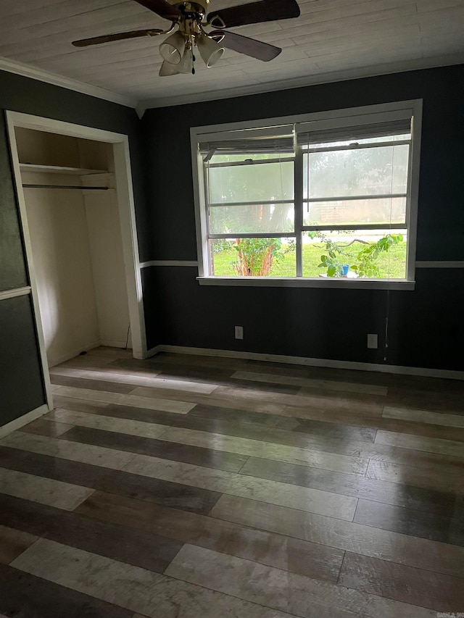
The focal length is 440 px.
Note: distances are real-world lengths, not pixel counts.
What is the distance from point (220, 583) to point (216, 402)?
174 centimetres

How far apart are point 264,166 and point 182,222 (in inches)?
39.8

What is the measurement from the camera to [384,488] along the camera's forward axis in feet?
7.67

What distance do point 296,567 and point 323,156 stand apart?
10.5ft

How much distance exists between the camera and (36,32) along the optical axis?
252 centimetres

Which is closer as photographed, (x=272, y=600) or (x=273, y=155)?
(x=272, y=600)

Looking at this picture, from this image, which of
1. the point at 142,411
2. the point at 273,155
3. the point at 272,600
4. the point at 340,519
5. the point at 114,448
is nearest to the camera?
the point at 272,600

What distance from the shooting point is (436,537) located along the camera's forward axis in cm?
199

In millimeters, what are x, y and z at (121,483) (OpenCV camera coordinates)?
(-632, 999, 2504)

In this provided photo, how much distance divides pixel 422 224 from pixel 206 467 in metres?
2.59

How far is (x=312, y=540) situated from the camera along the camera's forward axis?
2004 mm

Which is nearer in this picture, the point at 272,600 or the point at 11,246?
the point at 272,600

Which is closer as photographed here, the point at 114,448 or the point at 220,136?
the point at 114,448

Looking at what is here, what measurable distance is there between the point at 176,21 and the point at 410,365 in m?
3.20

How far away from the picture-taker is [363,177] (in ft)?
12.3

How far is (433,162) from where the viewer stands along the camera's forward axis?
3.50 metres

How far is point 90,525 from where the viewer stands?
2.18m

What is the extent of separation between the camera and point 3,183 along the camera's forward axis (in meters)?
3.03

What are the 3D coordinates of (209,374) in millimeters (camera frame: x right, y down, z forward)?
(-208, 615, 4129)

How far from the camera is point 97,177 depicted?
187 inches

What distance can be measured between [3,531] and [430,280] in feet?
11.3

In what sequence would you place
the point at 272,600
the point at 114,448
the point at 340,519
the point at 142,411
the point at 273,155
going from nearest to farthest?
the point at 272,600, the point at 340,519, the point at 114,448, the point at 142,411, the point at 273,155

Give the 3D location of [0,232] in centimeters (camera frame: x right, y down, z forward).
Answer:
(-159, -53, 301)
